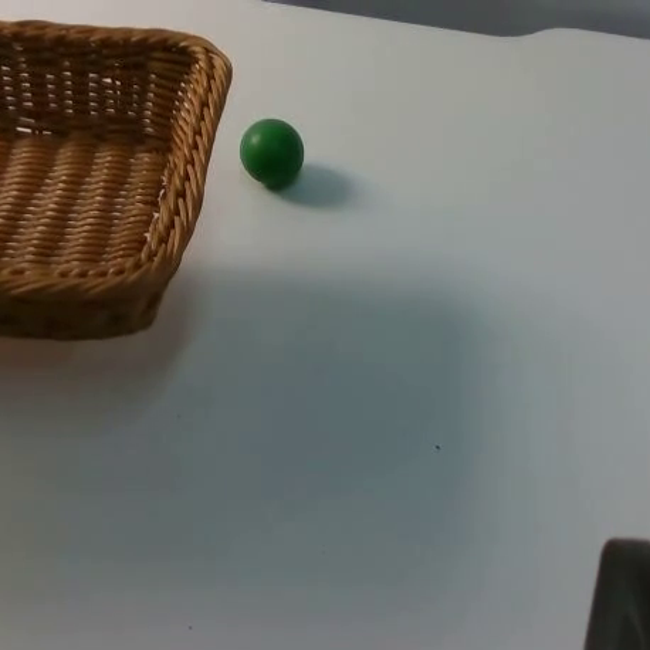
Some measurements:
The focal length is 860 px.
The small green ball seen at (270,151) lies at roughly 56.8 centimetres from the camera.
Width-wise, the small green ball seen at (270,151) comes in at 4.3 centimetres.
